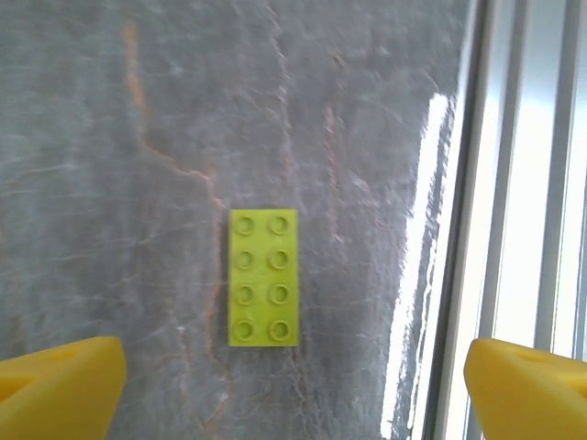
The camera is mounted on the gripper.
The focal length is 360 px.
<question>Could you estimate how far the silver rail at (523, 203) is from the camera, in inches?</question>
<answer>7.2</answer>
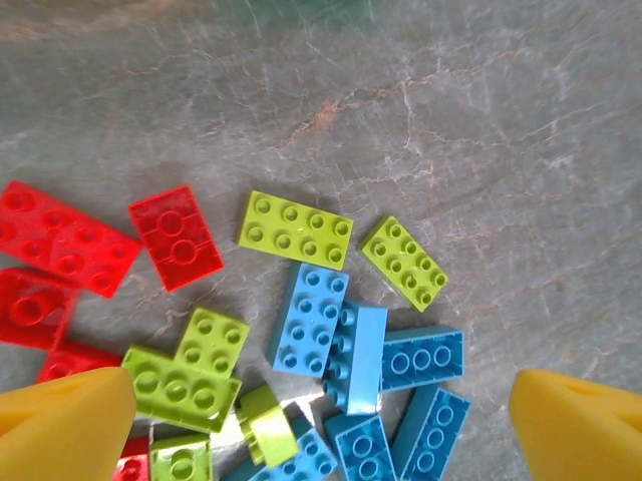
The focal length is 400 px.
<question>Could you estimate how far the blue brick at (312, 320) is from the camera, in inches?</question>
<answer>9.1</answer>
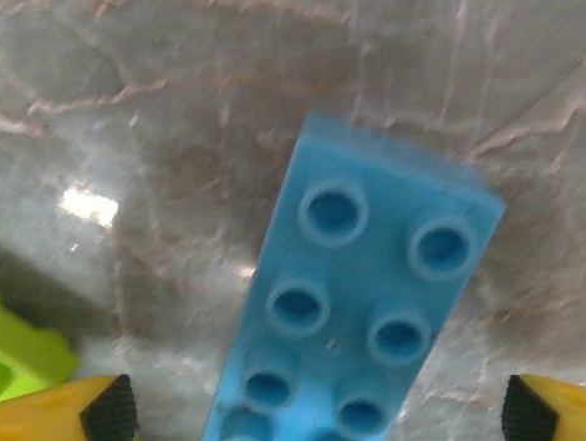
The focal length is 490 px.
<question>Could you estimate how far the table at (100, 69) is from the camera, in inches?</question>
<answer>3.3</answer>
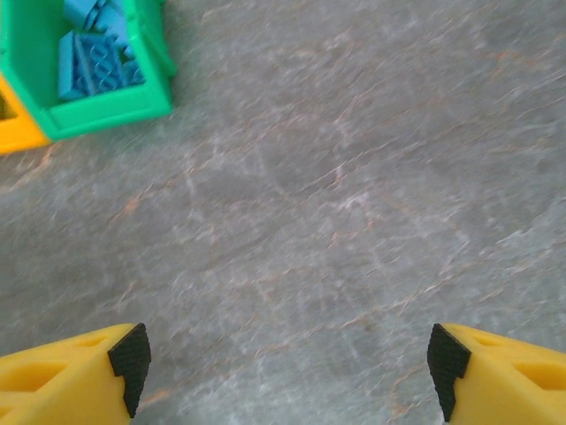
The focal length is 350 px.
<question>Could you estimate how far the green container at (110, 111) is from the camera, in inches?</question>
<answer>12.0</answer>
